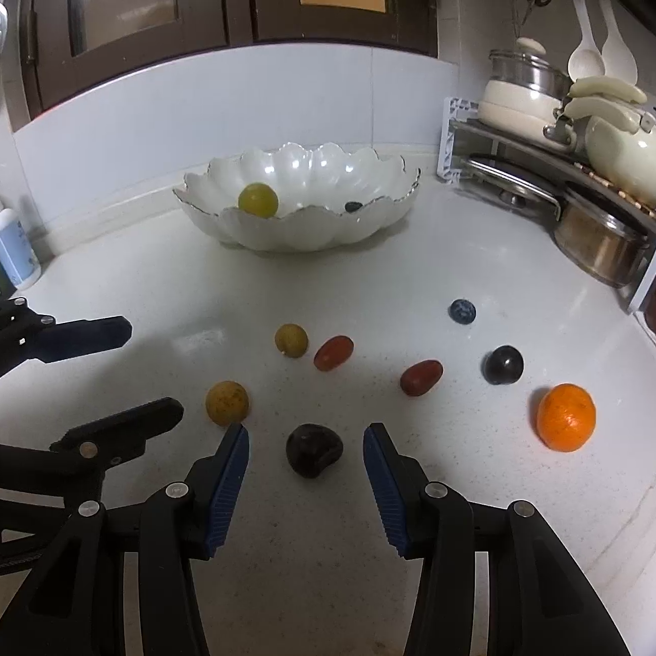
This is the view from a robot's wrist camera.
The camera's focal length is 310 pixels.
Measuring sideways from the blueberry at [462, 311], which edge of the frame, left or right, could a ruler reach in the shortest distance?
(A) right (B) left
Answer: A
Would shoving the blueberry rightward bring it closer to the middle of the picture?
(A) yes (B) no
Answer: B
